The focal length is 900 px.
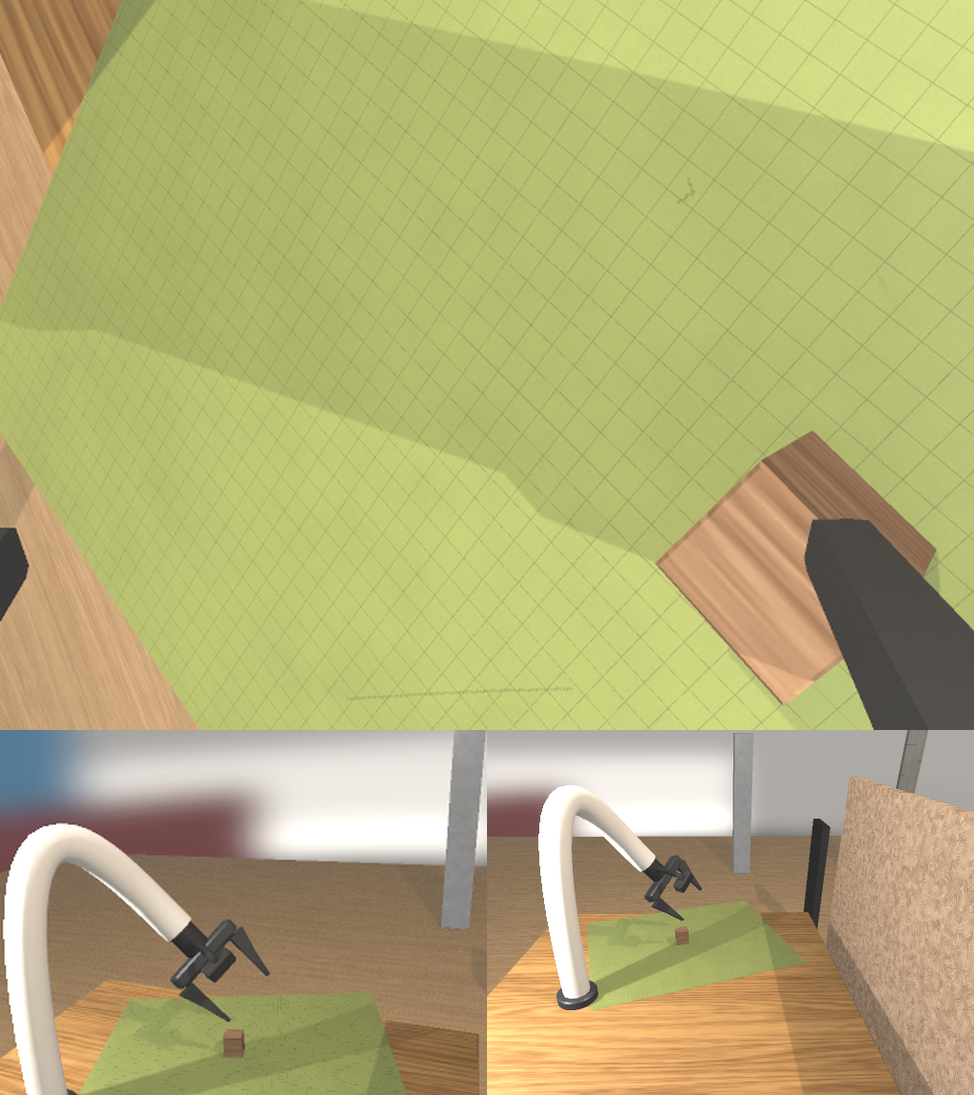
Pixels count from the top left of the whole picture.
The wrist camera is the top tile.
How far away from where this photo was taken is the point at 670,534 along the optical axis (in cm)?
22.7

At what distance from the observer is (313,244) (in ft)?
0.934

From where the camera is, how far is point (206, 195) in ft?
1.017

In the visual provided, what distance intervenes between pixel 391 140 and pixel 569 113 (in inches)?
2.34

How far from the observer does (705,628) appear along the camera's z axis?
0.224 meters

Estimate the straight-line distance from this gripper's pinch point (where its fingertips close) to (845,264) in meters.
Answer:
0.129

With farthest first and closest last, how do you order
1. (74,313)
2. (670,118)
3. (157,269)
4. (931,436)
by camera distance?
(74,313)
(157,269)
(670,118)
(931,436)

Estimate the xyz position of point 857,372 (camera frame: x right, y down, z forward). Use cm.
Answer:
(8.3, 0.2, 20.0)

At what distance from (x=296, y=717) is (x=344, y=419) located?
10.7cm

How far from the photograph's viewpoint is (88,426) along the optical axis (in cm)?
35.7

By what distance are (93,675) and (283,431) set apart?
1.764m

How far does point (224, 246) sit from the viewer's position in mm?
307

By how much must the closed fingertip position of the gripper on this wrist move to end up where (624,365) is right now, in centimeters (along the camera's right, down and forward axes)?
(4.5, -2.3, 11.1)

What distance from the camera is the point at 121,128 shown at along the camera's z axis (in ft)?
1.088

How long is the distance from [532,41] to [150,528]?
0.750 ft

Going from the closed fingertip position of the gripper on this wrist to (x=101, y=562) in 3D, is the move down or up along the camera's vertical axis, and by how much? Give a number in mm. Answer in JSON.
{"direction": "down", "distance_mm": 55}

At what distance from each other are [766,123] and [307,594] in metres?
0.204

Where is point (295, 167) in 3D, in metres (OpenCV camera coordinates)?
(-0.061, -0.063, 0.287)

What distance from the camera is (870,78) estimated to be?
0.636 ft

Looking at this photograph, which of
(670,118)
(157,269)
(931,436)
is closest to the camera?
(931,436)

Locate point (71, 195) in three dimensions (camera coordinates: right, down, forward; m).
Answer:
(-0.162, -0.066, 0.351)

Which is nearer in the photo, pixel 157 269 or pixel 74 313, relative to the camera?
pixel 157 269

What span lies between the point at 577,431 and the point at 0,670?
216.6cm

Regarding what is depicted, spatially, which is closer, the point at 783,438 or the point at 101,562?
the point at 783,438

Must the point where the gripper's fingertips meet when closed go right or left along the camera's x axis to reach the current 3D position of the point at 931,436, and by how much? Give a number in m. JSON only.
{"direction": "right", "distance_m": 0.105}

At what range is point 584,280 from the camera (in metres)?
0.234

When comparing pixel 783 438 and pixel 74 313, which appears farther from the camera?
pixel 74 313
